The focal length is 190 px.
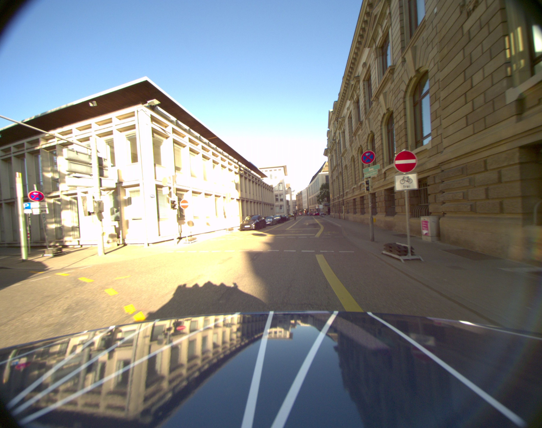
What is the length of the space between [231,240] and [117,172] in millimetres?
8484

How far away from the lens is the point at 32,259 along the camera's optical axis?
10636mm

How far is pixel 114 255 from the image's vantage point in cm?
993

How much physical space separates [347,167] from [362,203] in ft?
28.6

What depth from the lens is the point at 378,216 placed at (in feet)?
46.0

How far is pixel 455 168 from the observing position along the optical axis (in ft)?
20.5

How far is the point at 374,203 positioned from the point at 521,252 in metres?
12.1

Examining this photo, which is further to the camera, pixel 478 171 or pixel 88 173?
pixel 88 173

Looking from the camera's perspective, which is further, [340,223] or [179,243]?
[340,223]

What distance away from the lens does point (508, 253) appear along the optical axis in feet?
15.2

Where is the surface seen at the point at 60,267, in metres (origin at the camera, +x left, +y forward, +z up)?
(9.31, 8.40, -2.28)

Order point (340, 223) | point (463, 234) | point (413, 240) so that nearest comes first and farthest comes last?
point (463, 234) < point (413, 240) < point (340, 223)

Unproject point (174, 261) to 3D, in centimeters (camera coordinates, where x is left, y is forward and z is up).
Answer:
(406, 789, -188)

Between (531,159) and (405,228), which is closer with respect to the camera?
(531,159)

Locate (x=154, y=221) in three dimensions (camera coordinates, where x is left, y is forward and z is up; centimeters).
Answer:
(742, 1204, -32)

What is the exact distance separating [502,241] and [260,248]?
7842mm

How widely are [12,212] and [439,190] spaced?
3063 cm

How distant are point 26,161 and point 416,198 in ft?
90.3

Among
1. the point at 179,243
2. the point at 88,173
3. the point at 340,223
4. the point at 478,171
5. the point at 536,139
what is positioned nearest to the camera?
the point at 536,139

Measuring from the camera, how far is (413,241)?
873 cm

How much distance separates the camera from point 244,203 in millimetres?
29146

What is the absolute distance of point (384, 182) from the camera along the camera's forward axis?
12777mm

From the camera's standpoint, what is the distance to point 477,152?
5294 millimetres
